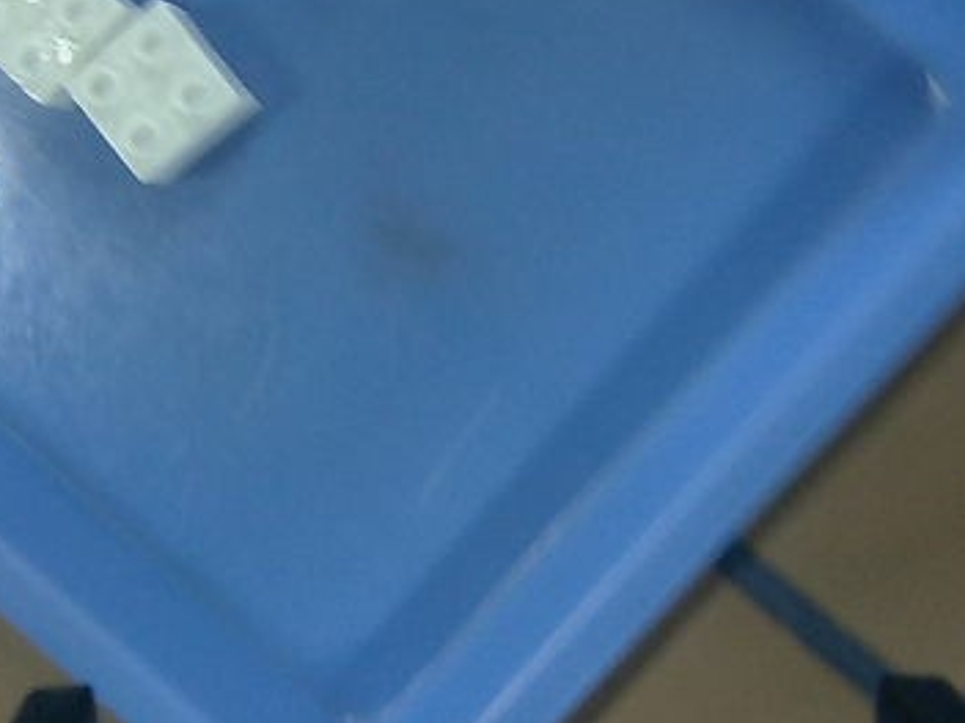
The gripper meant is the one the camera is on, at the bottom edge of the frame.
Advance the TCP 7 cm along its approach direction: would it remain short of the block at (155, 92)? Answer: yes
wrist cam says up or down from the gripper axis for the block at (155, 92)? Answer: Up, in the camera frame.
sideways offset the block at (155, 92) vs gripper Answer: Estimate: 6.8 cm to the left.
